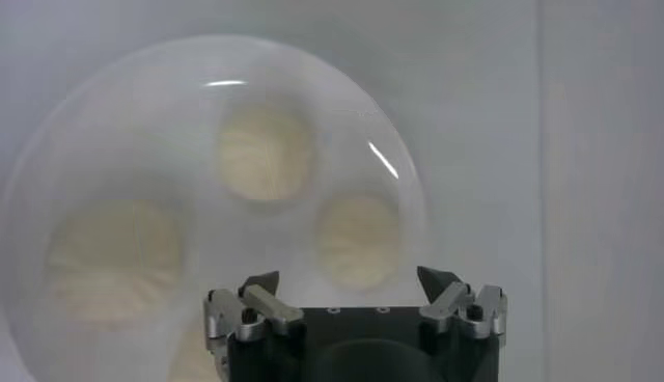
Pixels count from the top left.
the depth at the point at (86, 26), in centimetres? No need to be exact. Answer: 25 cm.
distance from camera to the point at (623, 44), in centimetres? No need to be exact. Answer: About 52 cm.
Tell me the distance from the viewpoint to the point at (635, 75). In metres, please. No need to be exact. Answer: It's 0.52 m away.
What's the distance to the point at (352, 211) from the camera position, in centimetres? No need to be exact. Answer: I'd estimate 32 cm.
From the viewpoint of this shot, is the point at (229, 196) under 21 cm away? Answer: No
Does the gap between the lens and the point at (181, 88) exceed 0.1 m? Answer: Yes
